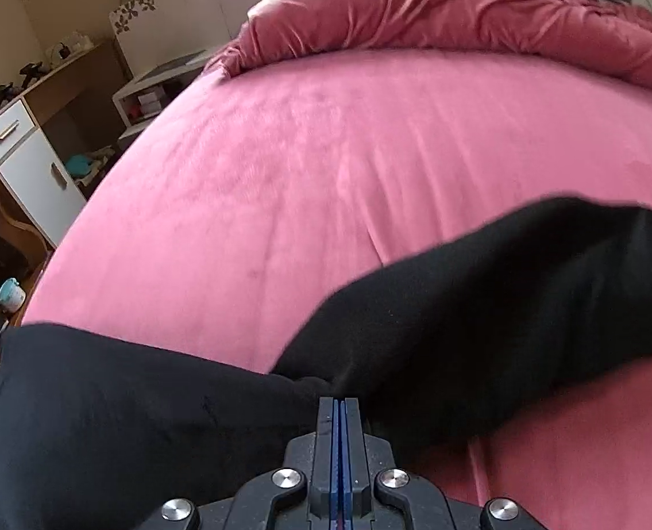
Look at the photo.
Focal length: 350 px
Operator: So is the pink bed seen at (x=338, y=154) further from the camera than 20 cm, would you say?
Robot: Yes
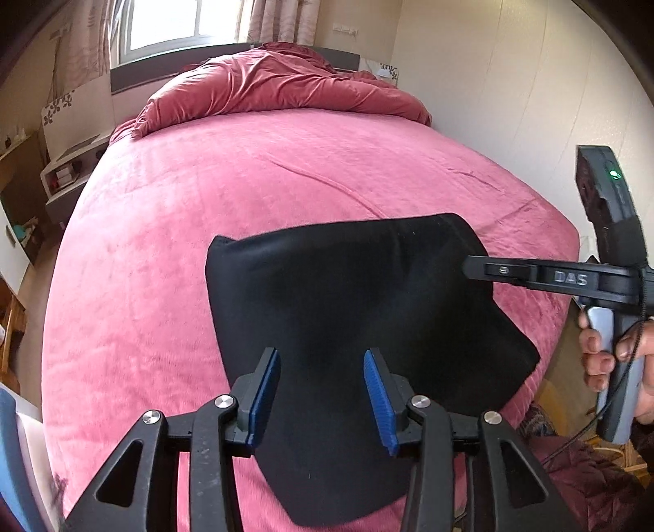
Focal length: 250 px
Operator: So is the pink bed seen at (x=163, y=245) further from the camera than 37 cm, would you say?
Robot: No
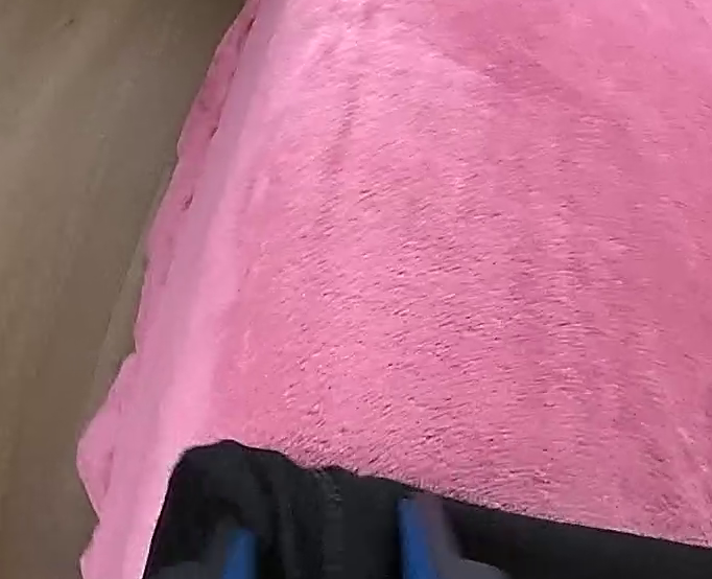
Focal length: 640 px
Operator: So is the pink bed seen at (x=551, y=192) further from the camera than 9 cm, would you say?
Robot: Yes
